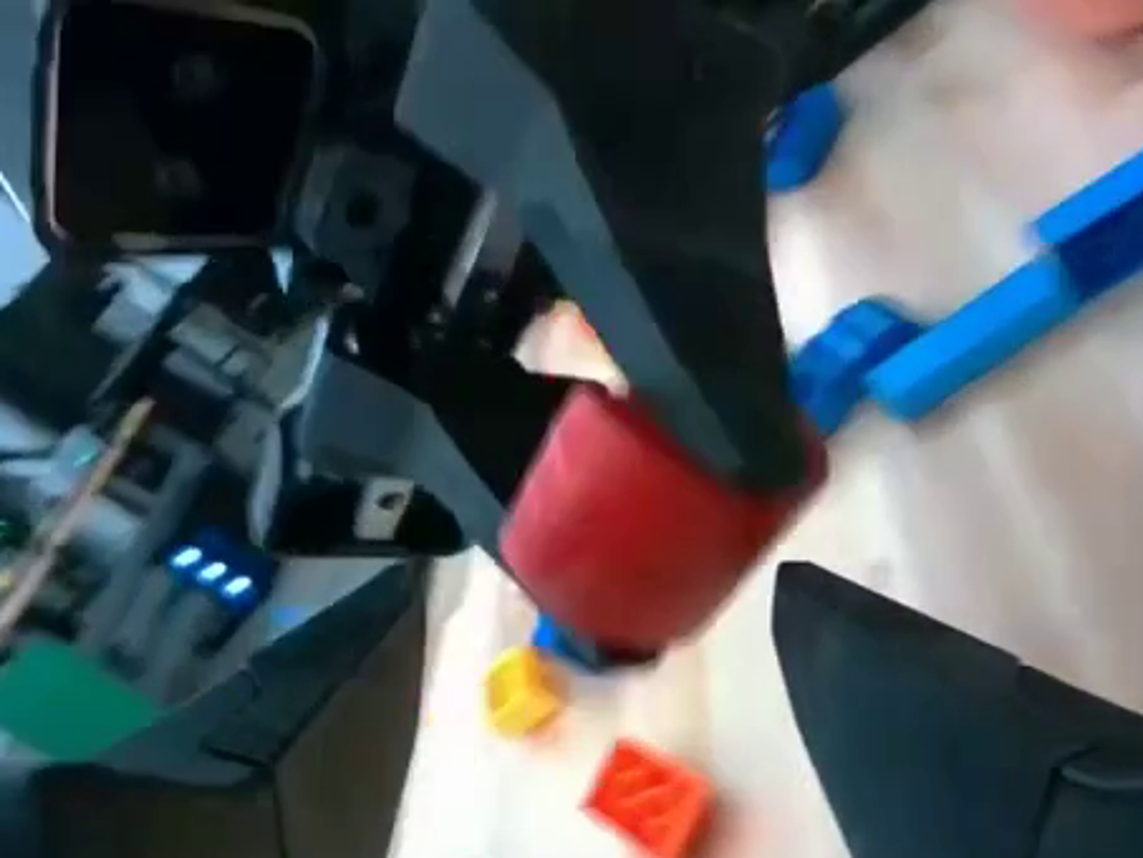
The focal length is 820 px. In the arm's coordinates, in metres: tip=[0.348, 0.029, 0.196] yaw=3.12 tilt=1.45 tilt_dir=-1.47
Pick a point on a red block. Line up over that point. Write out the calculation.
Red block: at (634, 538)
Where the gripper would land: (597, 604)
Offset right in the image ≈ 0.011 m
Offset up in the image ≈ -0.003 m
Image right, in the arm's axes = (cos(yaw), sin(yaw)) = (cos(3.12), sin(3.12)) = (-1.000, 0.022)
Image up, in the arm's axes = (-sin(yaw), cos(yaw)) = (-0.022, -1.000)
Move = offset right * image right + offset up * image up = 0.011 * (-1.000, 0.022) + (-0.003) * (-0.022, -1.000) = (-0.011, 0.003) m
Goal = tip + move = (0.348, 0.029) + (-0.011, 0.003) = (0.337, 0.032) m
Distance to move = sqrt((-0.011)^2 + 0.003^2) = 0.011 m
Lined up already (within 0.02 m)? 0.011 < 0.02, so yes
